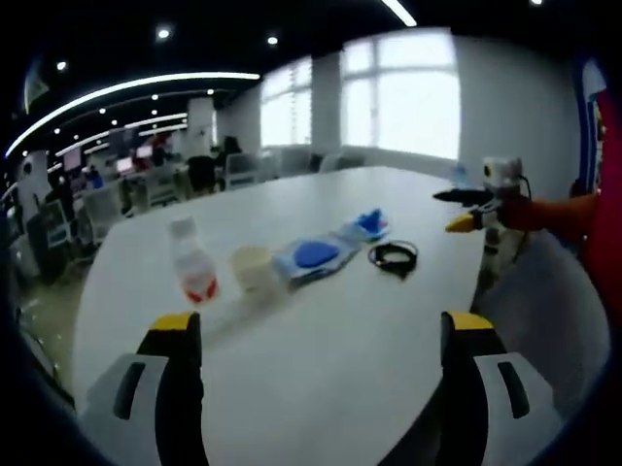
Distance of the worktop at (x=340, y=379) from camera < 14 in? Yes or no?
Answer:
Yes.
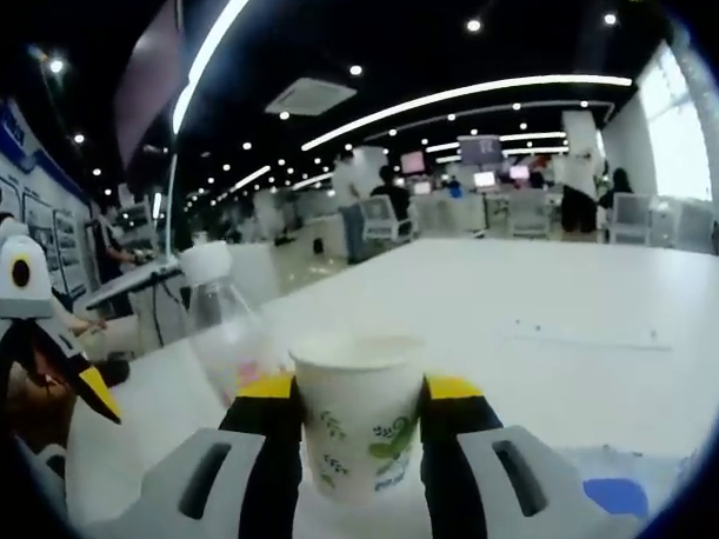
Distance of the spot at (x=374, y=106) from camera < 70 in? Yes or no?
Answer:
No.
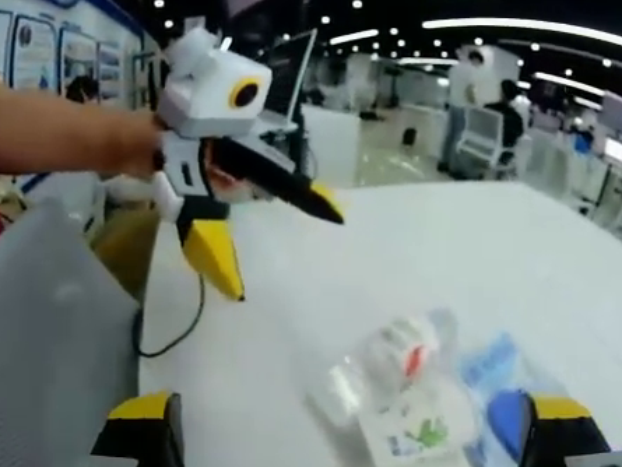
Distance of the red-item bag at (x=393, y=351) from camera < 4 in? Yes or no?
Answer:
No.
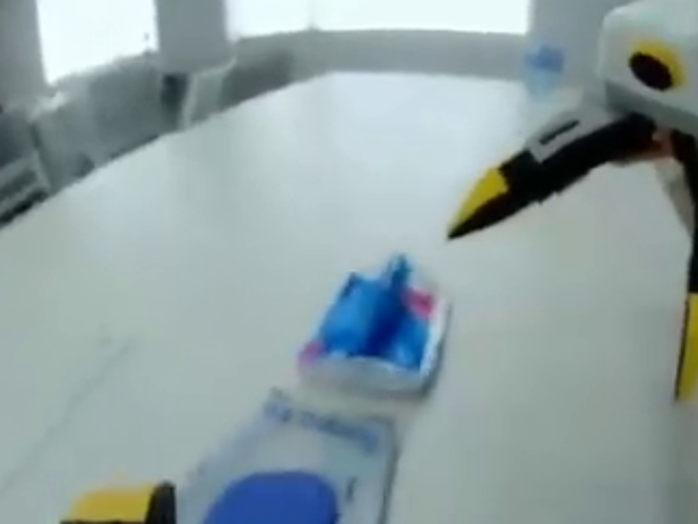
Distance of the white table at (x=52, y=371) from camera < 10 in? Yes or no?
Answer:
No.
